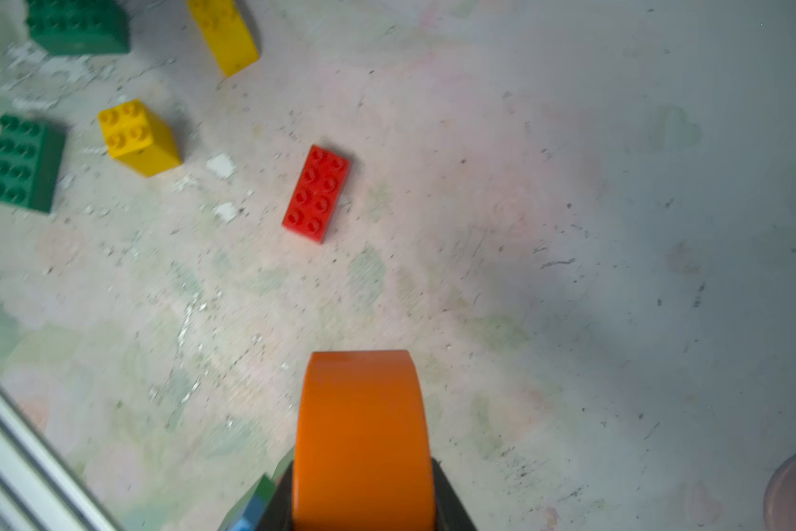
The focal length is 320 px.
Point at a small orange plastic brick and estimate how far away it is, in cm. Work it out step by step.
Position in the image: (361, 503)
Opposite edges: (295, 457), (430, 457)
Apparent span = 430 − 295 = 135 px
True span ≈ 3.1 cm
Distance from the camera = focal length × true span ÷ apparent span = 320 × 3.1 ÷ 135 = 7.3 cm
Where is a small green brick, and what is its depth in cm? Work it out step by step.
Position in the image: (25, 163)
Opposite edges: (16, 205), (34, 121)
Apparent span = √((34 − 16)² + (205 − 121)²) = 86 px
True span ≈ 6.2 cm
Distance from the camera = focal length × true span ÷ apparent span = 320 × 6.2 ÷ 86 = 23.1 cm
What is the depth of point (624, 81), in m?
0.28
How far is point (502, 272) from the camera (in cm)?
27.2
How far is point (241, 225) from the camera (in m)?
0.27
